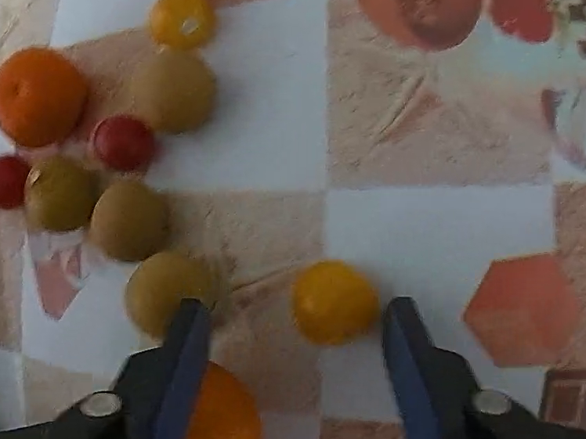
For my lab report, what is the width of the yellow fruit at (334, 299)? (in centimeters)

2.1 cm

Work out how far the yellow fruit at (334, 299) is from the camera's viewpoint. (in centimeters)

11.6 cm

